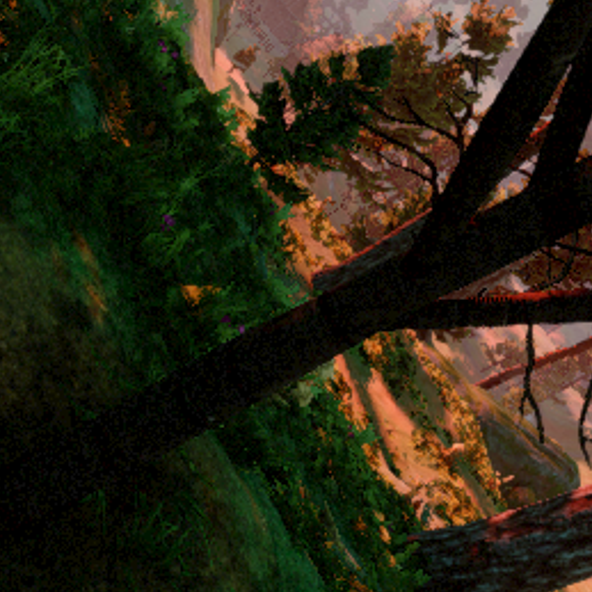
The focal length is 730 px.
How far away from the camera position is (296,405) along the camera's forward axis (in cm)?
708

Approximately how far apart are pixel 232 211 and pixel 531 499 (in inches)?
1110

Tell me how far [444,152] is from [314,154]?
2299 inches

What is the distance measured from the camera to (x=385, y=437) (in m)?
19.1

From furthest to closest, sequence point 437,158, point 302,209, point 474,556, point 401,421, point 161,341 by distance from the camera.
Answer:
point 437,158
point 302,209
point 401,421
point 474,556
point 161,341

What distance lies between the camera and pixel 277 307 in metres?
7.71

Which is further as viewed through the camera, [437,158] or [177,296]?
[437,158]

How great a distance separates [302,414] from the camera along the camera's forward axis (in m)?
7.19

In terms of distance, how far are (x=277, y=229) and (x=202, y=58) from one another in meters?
37.3

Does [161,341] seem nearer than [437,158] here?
Yes

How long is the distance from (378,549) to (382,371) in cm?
1438

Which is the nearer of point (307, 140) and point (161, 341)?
point (161, 341)

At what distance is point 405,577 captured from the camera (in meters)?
9.73

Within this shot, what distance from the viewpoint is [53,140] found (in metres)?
3.29

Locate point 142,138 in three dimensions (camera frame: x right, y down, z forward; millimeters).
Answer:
(-1166, -1205, 5368)

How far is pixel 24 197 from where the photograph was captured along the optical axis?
2822 mm

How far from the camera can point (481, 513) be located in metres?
20.9

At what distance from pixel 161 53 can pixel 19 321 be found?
368 centimetres

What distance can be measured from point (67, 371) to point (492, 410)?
32.0 metres

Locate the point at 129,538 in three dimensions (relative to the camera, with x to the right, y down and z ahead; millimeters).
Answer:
(-564, 769, 2503)

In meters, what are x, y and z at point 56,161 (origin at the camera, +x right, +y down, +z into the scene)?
(-1.14, -0.64, 3.29)

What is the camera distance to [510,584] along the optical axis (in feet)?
36.2

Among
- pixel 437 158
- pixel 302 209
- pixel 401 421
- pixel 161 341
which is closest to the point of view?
pixel 161 341
